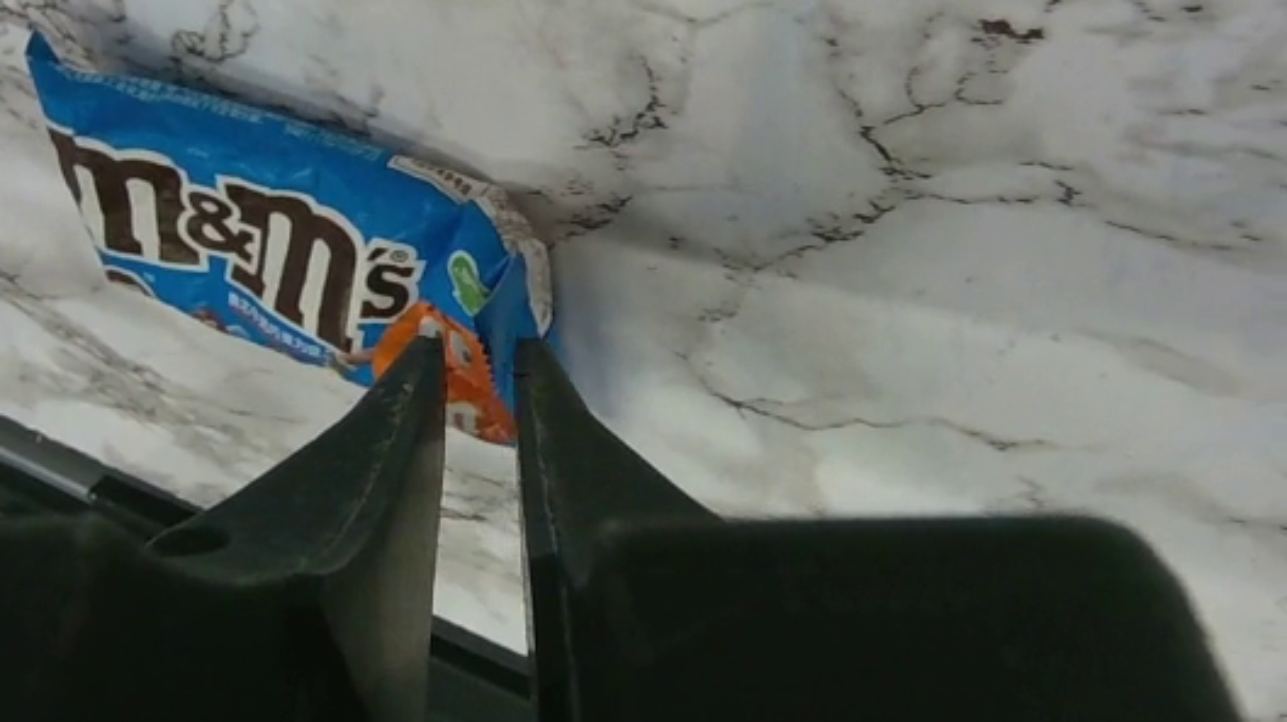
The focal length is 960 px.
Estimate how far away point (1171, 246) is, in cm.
11.9
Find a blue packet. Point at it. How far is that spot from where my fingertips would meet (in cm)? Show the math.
Where the fingertips would meet: at (478, 357), depth ≈ 14.9 cm
Blue packet: at (329, 249), depth ≈ 17.0 cm
Ahead = object depth - fingertip depth = 17.0 - 14.9 = 2.1 cm
Right of the fingertips ≈ -2.7 cm
Down from the fingertips ≈ -1.6 cm
Straight-line distance = √(ahead² + right² + down²) = √(2.1² + (-2.7)² + (-1.6)²) = 3.8 cm
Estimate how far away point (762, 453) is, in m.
0.180
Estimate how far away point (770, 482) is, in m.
0.184
